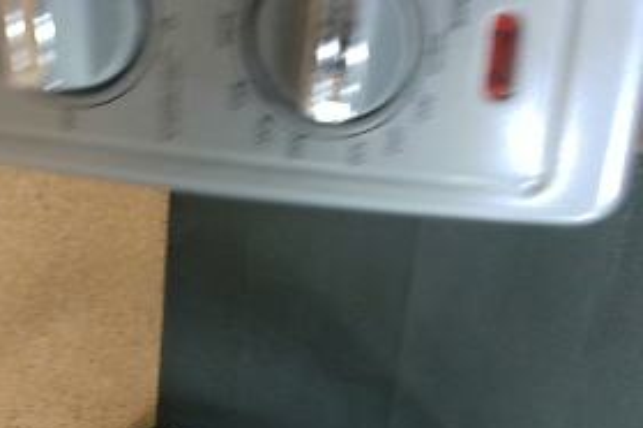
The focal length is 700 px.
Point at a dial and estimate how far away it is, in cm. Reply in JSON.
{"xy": [335, 63], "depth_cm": 14.0}
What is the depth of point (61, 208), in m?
0.395
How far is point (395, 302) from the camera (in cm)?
52.9
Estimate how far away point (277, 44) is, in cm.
15.7
